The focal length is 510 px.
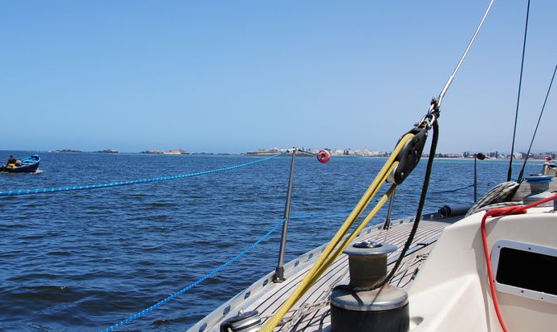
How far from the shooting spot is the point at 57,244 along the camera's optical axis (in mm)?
12420

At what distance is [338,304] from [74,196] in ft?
82.3

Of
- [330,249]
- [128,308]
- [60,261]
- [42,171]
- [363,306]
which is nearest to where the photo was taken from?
[330,249]

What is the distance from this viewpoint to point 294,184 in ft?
119

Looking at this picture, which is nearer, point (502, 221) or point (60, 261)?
point (502, 221)

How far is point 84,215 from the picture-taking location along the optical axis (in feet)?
58.6

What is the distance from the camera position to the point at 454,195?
28912 mm

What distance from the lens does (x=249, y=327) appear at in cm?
315

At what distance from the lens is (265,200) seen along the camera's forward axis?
81.2 feet

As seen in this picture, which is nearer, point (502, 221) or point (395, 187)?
point (395, 187)

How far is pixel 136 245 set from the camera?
12549 mm

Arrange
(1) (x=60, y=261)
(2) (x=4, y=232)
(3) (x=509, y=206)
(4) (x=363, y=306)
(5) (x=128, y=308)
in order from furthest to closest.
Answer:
1. (2) (x=4, y=232)
2. (1) (x=60, y=261)
3. (5) (x=128, y=308)
4. (3) (x=509, y=206)
5. (4) (x=363, y=306)

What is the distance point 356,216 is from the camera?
6.98ft

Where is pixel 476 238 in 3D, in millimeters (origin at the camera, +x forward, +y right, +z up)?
(3123, 1183, -435)

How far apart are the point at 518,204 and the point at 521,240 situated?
380mm

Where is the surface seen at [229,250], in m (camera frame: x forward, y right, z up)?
(12.33, -1.19, -2.05)

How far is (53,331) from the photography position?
22.6 feet

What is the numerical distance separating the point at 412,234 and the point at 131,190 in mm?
29814

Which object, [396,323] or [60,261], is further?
[60,261]

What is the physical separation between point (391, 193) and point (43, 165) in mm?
81351

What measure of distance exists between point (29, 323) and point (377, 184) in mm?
6746

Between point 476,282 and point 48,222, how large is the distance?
50.9 ft

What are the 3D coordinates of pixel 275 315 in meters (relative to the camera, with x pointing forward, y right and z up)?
(1.90, -0.01, -0.55)
